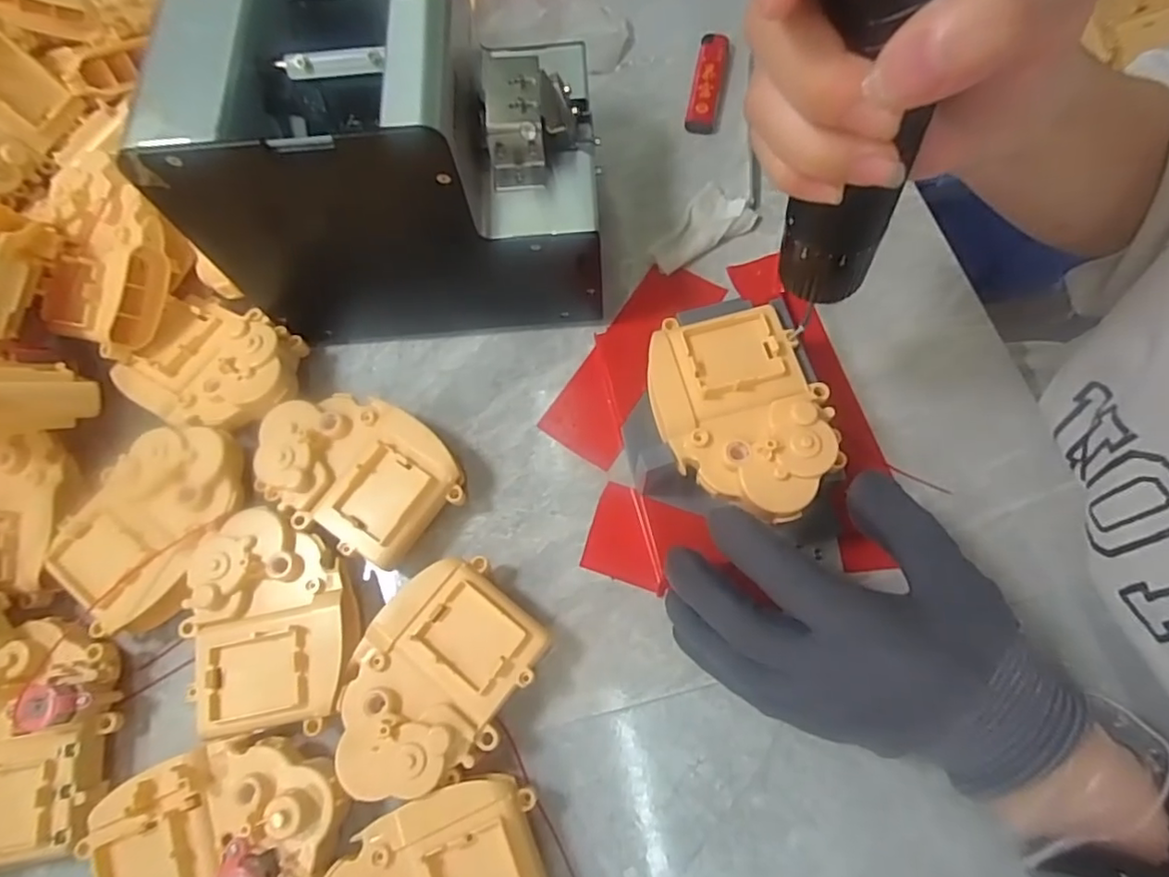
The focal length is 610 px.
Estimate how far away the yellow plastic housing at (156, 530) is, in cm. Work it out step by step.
Opposite edges: (241, 447), (91, 628)
Physical size ≈ 11.6 cm
Apparent size = sqrt((241 - 91)^2 + (628 - 447)^2) = 235 px
Distance from the camera = focal length * physical size / apparent size = 610 * 11.6 / 235 = 30.1 cm
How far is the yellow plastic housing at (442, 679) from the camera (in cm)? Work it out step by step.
Opposite edges: (484, 561), (353, 798)
Physical size ≈ 12.3 cm
Apparent size = sqrt((484 - 353)^2 + (798 - 561)^2) = 271 px
Distance from the camera = focal length * physical size / apparent size = 610 * 12.3 / 271 = 27.7 cm
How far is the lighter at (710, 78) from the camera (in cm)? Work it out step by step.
Opposite edges: (719, 33), (699, 135)
Physical size ≈ 6.9 cm
Apparent size = sqrt((719 - 699)^2 + (135 - 33)^2) = 104 px
Distance from the camera = focal length * physical size / apparent size = 610 * 6.9 / 104 = 40.5 cm
